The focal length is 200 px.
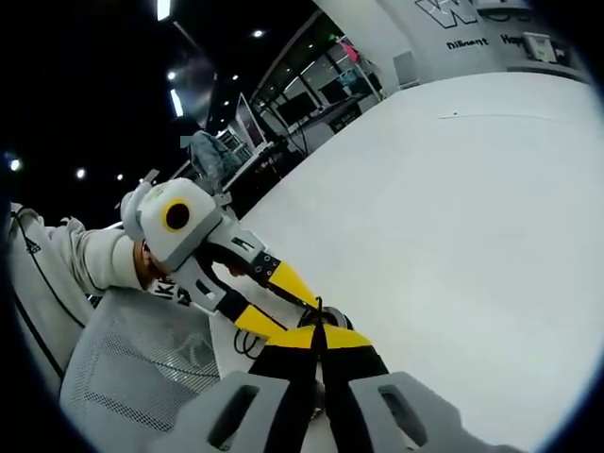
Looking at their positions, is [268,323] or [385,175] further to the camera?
[385,175]

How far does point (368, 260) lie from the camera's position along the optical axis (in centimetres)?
18.2

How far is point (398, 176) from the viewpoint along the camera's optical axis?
25.2 centimetres

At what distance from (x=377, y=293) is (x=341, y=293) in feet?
0.118

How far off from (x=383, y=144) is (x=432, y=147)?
0.131 m

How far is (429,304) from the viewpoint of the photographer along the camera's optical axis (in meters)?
0.115

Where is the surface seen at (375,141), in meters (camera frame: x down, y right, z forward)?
(-0.207, 0.148, 0.407)

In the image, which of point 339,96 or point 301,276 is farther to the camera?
point 339,96

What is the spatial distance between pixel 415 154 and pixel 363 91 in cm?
252.2

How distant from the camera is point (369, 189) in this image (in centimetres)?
27.4

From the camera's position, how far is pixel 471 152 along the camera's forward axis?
0.184 metres

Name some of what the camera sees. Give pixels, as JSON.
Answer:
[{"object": "wall", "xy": [426, 52]}]

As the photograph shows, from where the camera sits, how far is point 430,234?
0.155 metres

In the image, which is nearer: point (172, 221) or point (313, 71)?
point (172, 221)

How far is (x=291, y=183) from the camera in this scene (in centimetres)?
54.2

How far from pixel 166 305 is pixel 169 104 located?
4.074 metres

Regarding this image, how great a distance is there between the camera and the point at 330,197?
0.327 meters

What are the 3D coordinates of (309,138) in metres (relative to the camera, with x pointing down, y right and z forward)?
(-1.072, -0.015, 2.122)
